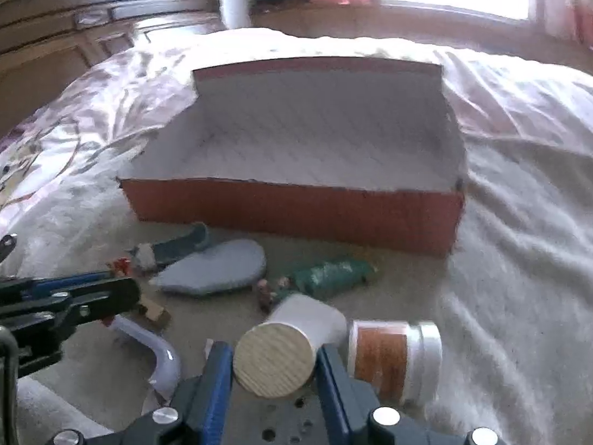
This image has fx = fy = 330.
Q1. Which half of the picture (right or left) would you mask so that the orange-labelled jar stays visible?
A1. Left

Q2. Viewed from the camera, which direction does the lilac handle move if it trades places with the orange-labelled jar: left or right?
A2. Right

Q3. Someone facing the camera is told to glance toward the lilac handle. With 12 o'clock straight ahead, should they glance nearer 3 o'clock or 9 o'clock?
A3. 3 o'clock

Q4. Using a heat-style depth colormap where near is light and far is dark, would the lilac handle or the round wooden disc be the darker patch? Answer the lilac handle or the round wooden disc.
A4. The lilac handle

